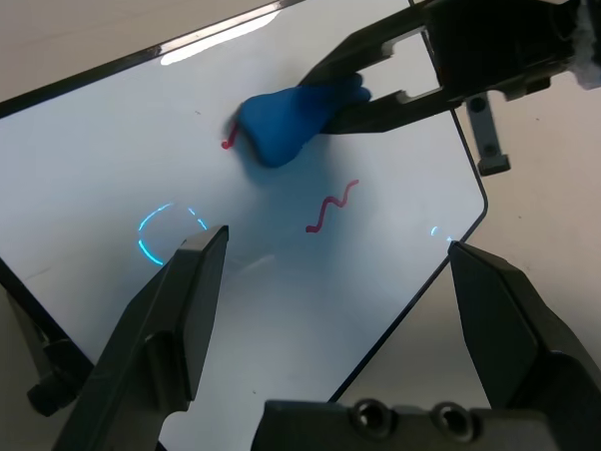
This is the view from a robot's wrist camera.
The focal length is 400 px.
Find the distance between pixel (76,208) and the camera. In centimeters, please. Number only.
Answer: 14.9
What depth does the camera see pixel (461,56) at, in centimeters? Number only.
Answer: 16.6
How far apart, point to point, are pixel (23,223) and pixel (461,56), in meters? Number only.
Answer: 0.182
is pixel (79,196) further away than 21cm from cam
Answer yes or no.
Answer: No
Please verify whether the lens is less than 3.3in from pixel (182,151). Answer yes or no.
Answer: No
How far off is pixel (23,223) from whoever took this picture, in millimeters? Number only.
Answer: 138
